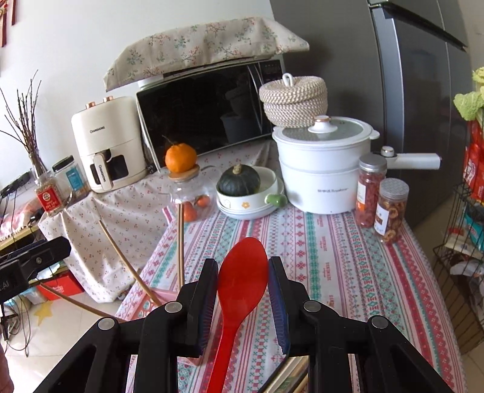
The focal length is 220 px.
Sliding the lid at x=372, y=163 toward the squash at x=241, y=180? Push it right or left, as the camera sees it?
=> Left
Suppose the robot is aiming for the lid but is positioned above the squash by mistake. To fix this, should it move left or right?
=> Right
